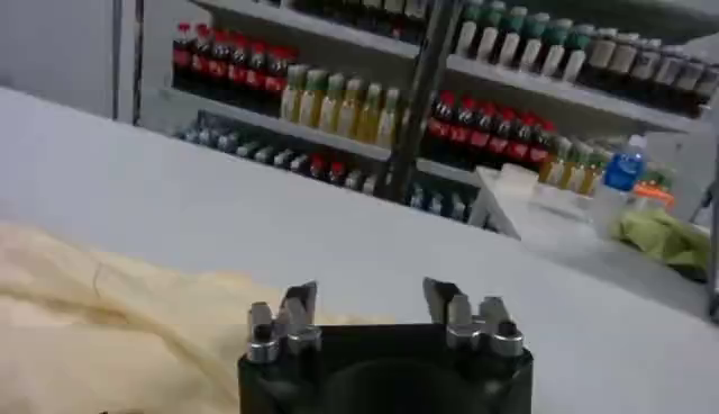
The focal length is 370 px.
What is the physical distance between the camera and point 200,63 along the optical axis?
1.326 metres

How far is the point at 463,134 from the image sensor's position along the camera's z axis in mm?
1302

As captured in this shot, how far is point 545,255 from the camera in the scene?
58.5 centimetres

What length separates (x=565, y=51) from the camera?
1.215 metres

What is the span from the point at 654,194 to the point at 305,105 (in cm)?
107.9

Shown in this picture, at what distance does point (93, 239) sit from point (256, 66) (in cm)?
114.2

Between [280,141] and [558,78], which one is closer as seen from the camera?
[558,78]

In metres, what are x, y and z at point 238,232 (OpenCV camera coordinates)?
(-0.135, 0.020, 0.402)

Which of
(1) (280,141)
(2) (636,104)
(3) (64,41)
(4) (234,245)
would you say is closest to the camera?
(4) (234,245)

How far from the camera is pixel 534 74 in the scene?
123.4 cm

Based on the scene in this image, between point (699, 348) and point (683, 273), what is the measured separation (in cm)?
30.5

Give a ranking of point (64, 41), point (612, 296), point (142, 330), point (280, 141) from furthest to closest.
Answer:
point (64, 41), point (280, 141), point (612, 296), point (142, 330)

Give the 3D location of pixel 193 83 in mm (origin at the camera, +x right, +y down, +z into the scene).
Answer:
(-634, -484, 1377)

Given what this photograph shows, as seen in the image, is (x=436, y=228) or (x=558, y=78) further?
(x=558, y=78)

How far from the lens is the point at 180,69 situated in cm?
135.3

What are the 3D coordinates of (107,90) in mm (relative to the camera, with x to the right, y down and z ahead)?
(-1407, -676, 2018)

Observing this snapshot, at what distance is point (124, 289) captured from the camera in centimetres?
27.4

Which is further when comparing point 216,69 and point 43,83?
point 43,83

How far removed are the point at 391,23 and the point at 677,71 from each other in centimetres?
94.0

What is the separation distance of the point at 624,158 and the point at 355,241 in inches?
26.55

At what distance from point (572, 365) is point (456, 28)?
115.9 cm

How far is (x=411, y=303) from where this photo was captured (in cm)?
36.5

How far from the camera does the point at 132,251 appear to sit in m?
0.323
